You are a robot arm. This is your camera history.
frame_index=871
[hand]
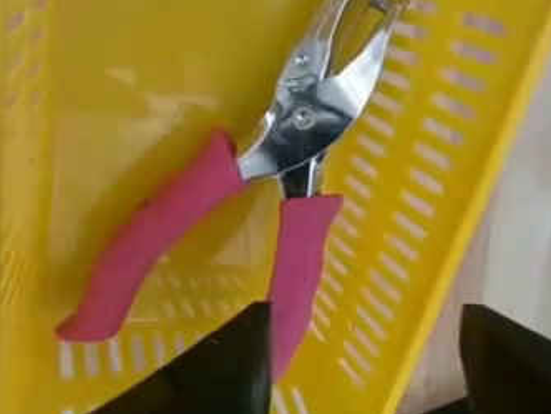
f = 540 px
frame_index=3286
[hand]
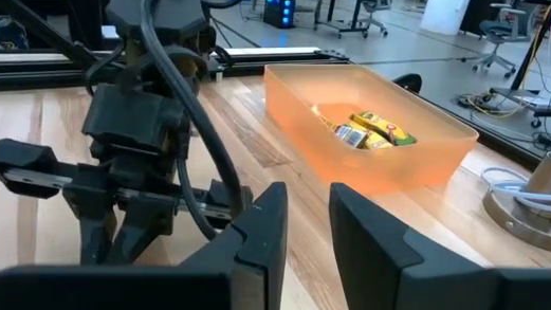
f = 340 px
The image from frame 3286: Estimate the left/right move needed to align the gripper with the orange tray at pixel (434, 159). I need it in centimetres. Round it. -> 17 centimeters right, approximately.
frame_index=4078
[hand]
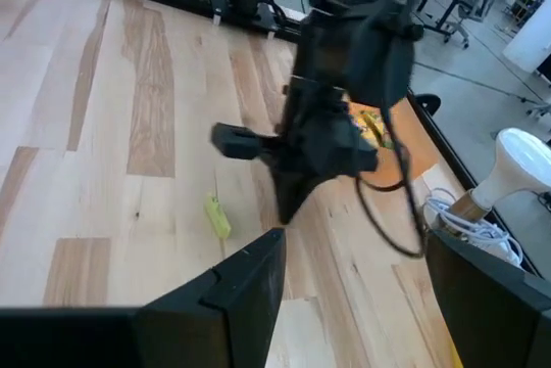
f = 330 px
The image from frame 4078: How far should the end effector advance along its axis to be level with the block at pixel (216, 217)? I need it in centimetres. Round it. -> Roughly 22 centimeters.
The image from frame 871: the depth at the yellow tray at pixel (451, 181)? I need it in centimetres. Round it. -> Looks like 14 centimeters.
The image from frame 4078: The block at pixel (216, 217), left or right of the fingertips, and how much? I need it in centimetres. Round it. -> It's 13 centimeters left.
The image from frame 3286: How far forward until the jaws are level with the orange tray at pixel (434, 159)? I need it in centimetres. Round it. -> About 26 centimeters.
